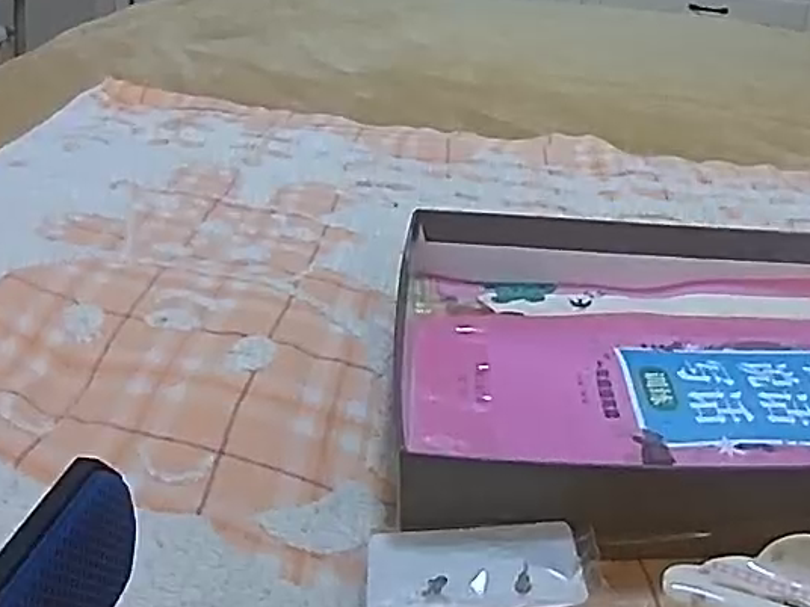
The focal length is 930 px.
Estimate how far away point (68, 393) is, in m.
0.344
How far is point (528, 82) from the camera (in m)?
1.031
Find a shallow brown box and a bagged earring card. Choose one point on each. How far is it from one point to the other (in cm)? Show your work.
Shallow brown box: pixel (756, 509), depth ~ 29.0 cm
Bagged earring card: pixel (476, 570), depth ~ 26.3 cm
Gap in the image plane ~ 9.2 cm
Depth gap = 29.0 - 26.3 = 2.7 cm
Total distance = sqrt(gap in the image plane**2 + depth gap**2) = sqrt(9.2**2 + 2.7**2) = 9.6 cm
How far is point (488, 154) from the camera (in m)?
0.708
